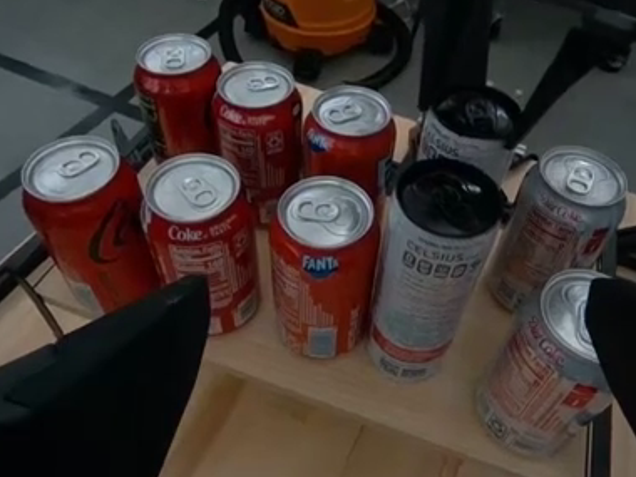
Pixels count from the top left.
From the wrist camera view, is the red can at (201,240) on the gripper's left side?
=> yes
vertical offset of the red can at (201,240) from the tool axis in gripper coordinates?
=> down 6.4 centimetres
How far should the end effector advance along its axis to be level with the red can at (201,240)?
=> 18.4 centimetres
